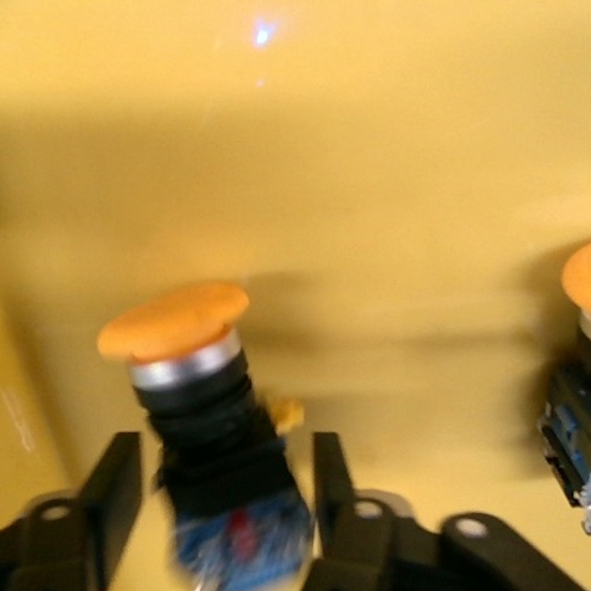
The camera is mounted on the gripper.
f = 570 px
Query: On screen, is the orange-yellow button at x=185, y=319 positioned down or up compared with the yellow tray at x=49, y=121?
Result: down
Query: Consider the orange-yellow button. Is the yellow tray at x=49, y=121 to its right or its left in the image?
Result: left
